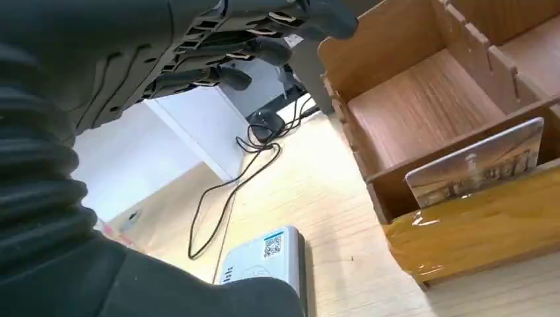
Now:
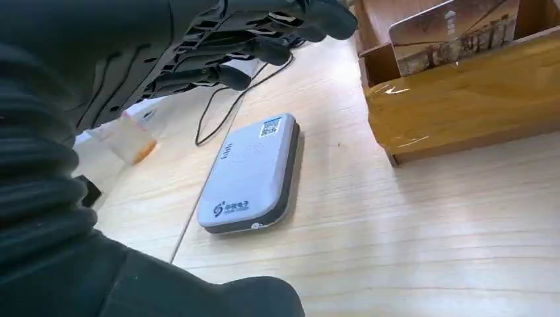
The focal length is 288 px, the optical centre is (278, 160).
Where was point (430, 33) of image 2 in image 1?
[450, 172]
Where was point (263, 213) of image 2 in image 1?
out of view
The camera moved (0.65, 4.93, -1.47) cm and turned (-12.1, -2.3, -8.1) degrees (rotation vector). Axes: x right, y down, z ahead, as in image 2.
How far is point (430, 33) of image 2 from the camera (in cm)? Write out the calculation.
In image 1: (450, 172)
Lens distortion: small
Corrected for the turn = (450, 172) rotated by (12.1, 2.3, 8.1) degrees = (468, 136)
Shift in y = 136 − 33 = 103 px
Pixels from centre = 136 − 160 = -24 px
Depth = (focal length × move down − pixels from centre × move ahead) ÷ shift = (288 × 4.93 − (-24) × (-1.47)) ÷ 103 = (1419.84 − 35.28) ÷ 103 = 1384.56 ÷ 103 = 13.4 cm
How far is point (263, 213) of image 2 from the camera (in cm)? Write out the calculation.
In image 1: out of view, so can't triangulate
Estimated depth ≈ 20.7 cm
